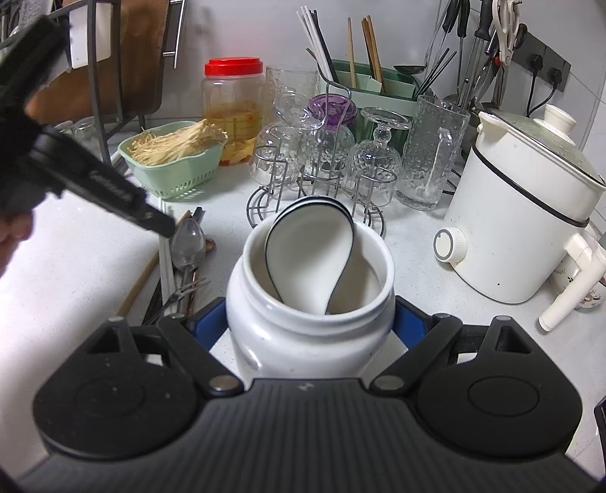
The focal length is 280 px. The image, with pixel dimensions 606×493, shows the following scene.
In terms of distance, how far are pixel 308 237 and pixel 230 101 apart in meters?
0.330

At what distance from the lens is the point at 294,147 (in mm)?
300

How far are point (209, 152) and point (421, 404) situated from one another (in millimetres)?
338

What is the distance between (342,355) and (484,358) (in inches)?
1.90

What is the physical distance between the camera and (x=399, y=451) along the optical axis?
0.035 meters

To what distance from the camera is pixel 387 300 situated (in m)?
0.101

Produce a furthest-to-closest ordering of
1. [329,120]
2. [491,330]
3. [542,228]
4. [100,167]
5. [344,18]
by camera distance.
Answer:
[344,18]
[329,120]
[542,228]
[100,167]
[491,330]

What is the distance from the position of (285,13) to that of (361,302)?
460 millimetres

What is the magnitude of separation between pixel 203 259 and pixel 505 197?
296mm

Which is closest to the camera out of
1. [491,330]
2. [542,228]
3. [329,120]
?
[491,330]

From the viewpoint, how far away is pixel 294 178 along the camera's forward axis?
339 mm

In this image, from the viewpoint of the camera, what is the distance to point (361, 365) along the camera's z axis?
9.7cm

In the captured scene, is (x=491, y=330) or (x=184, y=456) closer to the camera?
(x=184, y=456)

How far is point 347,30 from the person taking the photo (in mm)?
346

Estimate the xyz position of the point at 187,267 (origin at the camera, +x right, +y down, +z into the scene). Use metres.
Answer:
(-0.113, 0.032, 0.248)

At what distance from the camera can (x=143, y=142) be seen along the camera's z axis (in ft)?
1.149

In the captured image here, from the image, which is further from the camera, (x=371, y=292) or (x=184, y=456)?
(x=371, y=292)

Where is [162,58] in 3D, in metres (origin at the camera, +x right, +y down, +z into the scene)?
(-0.228, -0.278, 0.338)

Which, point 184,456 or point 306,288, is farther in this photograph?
point 306,288

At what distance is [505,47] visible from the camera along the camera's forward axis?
0.914 feet

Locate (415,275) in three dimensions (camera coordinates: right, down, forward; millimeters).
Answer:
(117, 45, 285)

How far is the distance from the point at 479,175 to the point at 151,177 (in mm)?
361

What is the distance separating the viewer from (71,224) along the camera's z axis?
274 mm
